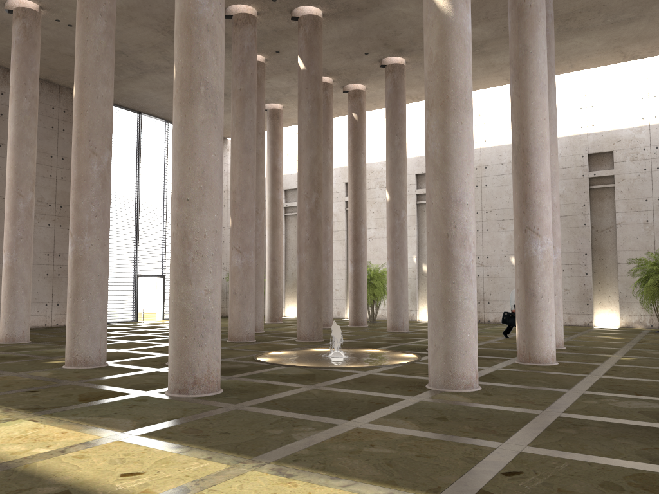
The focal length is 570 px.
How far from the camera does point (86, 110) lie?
11964mm

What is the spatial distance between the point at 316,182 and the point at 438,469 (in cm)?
1335

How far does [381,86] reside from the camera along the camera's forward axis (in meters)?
25.2

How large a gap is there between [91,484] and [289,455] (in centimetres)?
177

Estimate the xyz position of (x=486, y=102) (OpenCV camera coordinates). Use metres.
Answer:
(7.42, -6.84, 27.01)

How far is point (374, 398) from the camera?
27.5 ft

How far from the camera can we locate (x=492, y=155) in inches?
1051

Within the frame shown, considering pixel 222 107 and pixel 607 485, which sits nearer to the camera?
pixel 607 485

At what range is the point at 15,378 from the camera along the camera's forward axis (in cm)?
1029

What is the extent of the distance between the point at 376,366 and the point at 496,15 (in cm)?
1295

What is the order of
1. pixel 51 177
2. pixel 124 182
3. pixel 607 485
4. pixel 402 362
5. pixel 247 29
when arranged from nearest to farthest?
pixel 607 485 → pixel 402 362 → pixel 247 29 → pixel 51 177 → pixel 124 182

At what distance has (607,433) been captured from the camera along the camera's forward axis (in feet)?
20.7

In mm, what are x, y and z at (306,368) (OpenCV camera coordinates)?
(-476, 2461, 11576)

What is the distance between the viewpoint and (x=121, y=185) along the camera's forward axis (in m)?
27.8

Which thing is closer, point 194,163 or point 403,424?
point 403,424

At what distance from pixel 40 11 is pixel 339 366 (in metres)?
14.9

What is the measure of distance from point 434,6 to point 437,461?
24.2ft

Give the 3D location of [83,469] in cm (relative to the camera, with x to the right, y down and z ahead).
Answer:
(-219, 199, 509)

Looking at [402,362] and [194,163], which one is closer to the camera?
[194,163]

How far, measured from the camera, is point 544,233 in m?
12.2

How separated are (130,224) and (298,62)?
14.0 meters

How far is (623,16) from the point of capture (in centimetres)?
1870

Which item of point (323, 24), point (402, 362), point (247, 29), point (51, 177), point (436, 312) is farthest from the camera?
point (51, 177)
